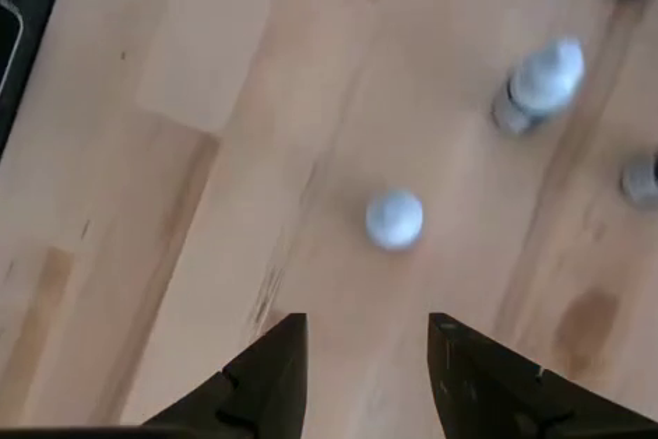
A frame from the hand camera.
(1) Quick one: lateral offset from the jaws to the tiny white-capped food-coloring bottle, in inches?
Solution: right: 0.3
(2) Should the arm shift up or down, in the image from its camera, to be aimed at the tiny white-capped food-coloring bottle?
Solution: up
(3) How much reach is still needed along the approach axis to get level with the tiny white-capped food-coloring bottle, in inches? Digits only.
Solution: 1.2
